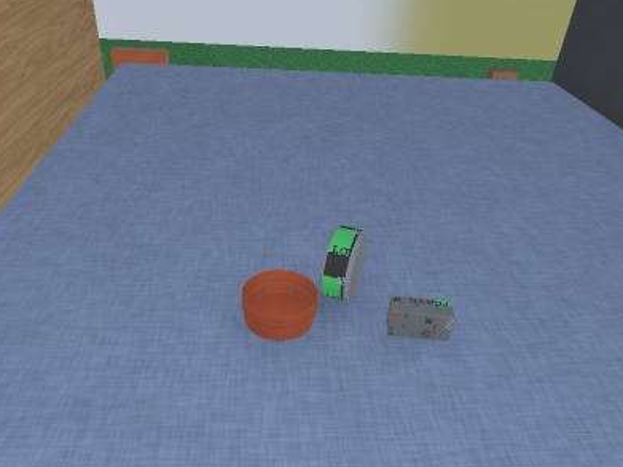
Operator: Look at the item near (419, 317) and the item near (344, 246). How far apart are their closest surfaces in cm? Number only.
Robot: 5
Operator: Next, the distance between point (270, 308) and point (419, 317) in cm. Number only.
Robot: 17
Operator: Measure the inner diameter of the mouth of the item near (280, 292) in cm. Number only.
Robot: 8
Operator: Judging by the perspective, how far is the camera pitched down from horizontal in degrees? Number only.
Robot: 32
